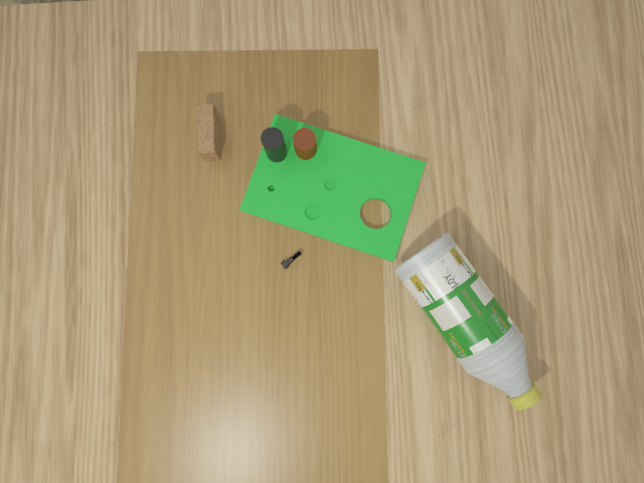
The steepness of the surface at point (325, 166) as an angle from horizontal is 0°.
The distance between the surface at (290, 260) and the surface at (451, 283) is 0.169 meters.
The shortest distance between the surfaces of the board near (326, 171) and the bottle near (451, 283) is 0.006 meters.
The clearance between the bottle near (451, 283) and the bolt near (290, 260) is 0.100 meters.
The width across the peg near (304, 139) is 0.025 meters.
